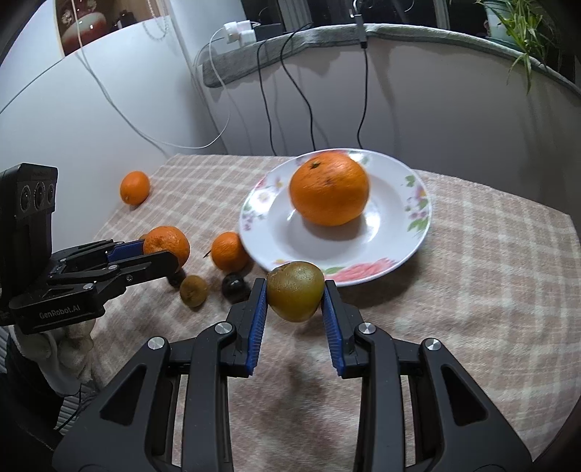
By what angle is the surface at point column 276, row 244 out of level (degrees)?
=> 41°.
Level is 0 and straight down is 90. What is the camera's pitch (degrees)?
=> 47°.
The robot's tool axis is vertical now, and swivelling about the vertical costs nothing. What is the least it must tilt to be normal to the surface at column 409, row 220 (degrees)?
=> 36°.
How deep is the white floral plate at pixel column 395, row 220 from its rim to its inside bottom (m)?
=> 0.029 meters.
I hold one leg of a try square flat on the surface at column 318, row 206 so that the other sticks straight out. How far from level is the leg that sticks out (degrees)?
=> 18°.
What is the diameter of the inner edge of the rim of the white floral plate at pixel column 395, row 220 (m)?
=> 0.165 meters.
